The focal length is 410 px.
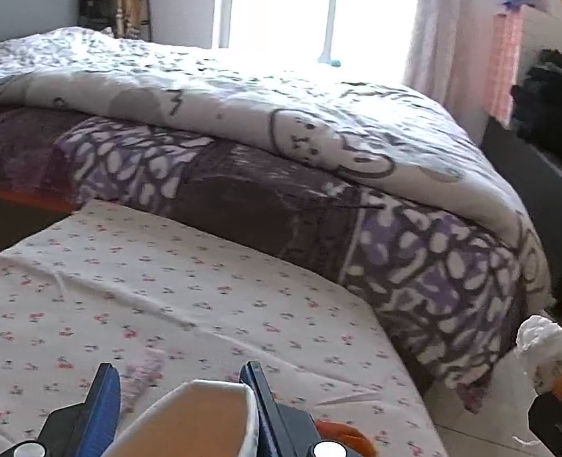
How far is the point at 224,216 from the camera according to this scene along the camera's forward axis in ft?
1.91

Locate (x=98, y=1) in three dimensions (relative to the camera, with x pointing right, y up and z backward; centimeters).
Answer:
(-98.3, 140.3, -201.1)

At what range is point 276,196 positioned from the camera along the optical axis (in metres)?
0.57

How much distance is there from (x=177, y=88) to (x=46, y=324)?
49.4 cm

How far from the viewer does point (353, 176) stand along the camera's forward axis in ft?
2.00

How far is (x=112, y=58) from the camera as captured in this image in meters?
1.46

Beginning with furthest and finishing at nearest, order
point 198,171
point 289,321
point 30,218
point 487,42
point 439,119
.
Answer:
1. point 487,42
2. point 439,119
3. point 30,218
4. point 198,171
5. point 289,321

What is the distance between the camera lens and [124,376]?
1.091 feet

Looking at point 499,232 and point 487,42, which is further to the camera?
point 487,42

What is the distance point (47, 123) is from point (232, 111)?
37.4 centimetres

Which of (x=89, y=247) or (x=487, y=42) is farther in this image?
(x=487, y=42)

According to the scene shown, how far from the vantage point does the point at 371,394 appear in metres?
0.38

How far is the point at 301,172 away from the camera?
605 mm

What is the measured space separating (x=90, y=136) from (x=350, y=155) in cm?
44.1

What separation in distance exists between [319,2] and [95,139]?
2.16 metres

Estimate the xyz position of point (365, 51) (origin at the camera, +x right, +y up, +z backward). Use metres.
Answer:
(0.568, 1.091, -2.356)

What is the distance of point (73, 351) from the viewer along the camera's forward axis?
1.135 feet

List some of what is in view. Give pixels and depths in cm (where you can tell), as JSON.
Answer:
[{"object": "orange scrap", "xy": [355, 438]}, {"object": "bed", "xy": [222, 135], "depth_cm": 66.6}]
